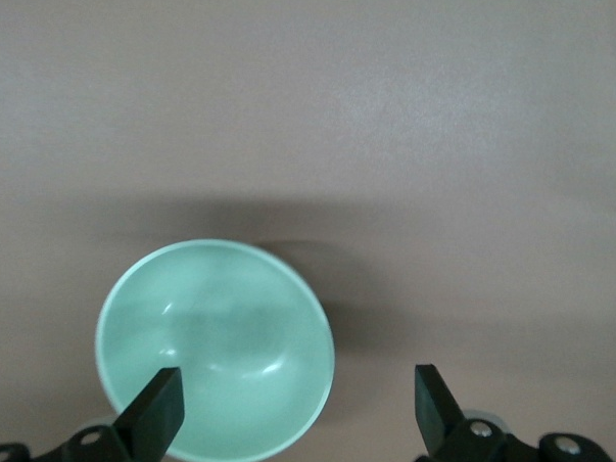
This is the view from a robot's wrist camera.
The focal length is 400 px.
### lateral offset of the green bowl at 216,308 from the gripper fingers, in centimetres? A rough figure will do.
It comes to 6 cm left.

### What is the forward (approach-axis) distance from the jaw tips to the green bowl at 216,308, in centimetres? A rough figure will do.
About 10 cm.

